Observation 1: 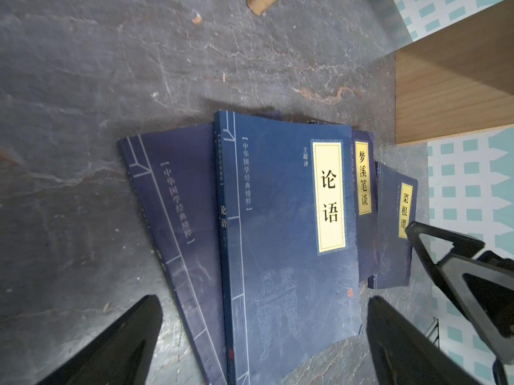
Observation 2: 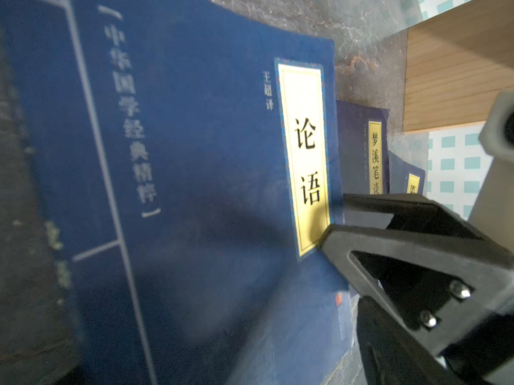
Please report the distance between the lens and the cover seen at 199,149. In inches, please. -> 3.3in
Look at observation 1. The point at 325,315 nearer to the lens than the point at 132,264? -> no
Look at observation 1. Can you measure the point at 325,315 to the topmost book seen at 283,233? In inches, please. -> 3.4in
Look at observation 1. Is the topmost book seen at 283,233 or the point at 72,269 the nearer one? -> the point at 72,269
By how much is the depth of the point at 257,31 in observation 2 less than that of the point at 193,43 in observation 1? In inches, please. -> 2.3in
